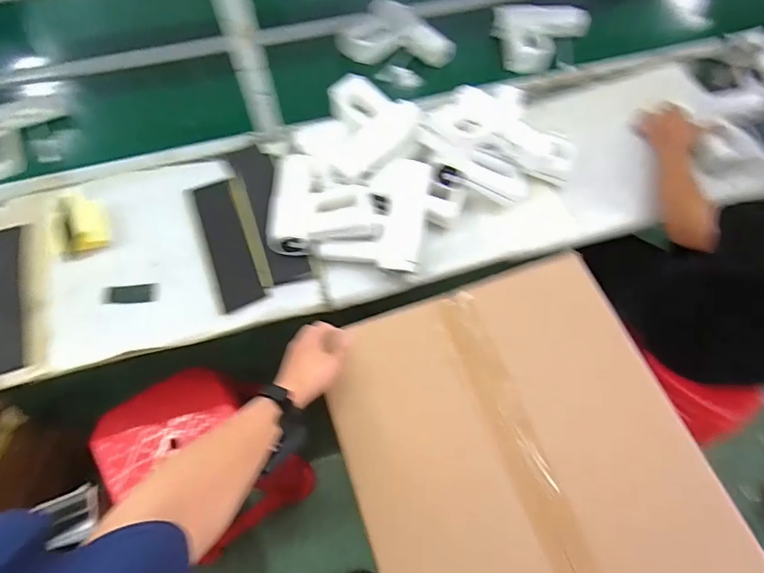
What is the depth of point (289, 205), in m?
0.860
